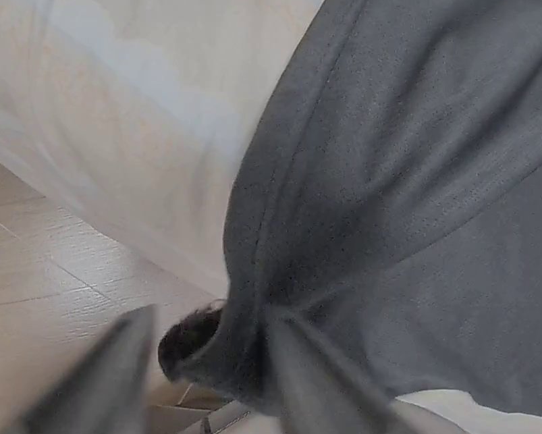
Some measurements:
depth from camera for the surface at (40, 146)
About 12.4 centimeters
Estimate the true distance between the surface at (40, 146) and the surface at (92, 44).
About 5.4 centimeters
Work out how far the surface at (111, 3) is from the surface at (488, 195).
About 16.5 centimeters
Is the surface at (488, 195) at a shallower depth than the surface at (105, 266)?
Yes
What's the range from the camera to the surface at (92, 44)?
About 9.7 centimeters
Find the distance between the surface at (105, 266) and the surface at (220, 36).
About 44.2 centimeters
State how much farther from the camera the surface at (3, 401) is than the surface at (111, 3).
About 31.0 centimeters
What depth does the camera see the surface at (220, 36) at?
About 11.0 centimeters
